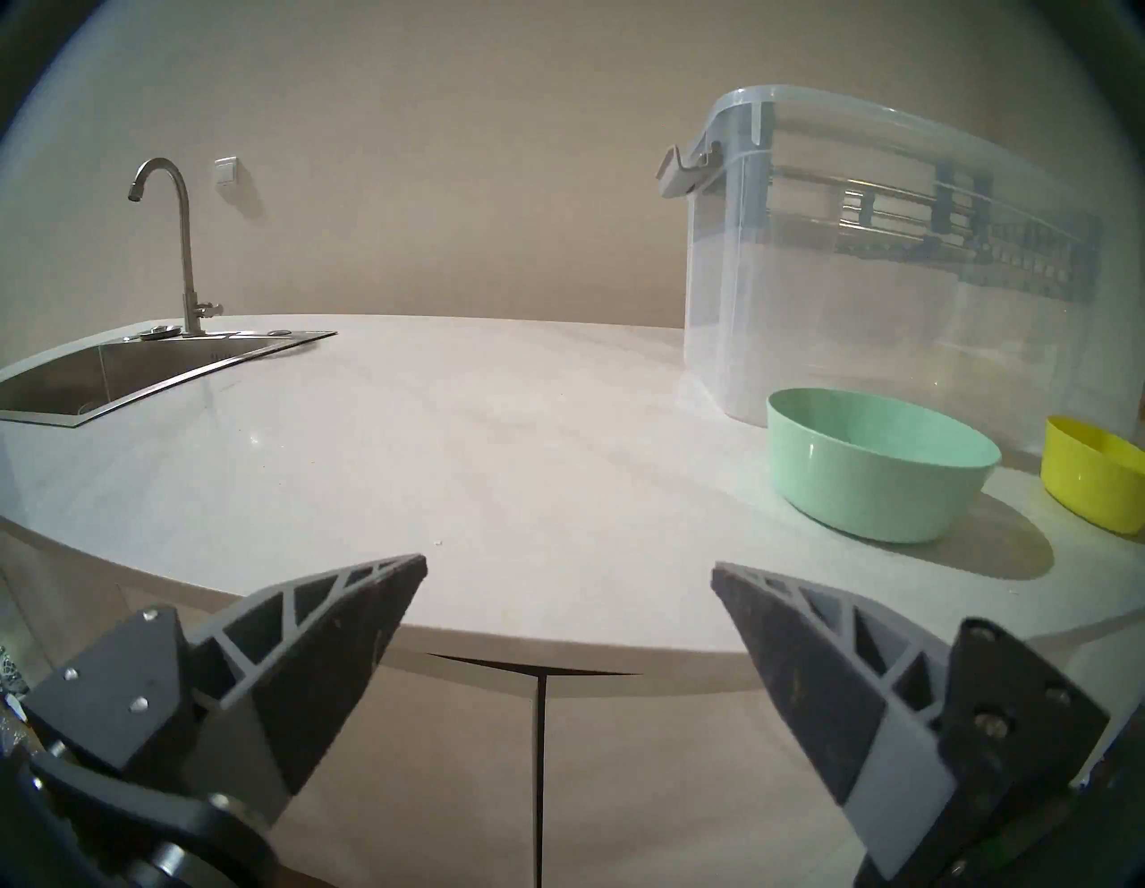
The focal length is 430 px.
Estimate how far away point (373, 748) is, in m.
0.14
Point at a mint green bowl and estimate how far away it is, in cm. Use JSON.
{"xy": [876, 467], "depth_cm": 16.6}
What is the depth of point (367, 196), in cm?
105.4
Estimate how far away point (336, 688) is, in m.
0.07
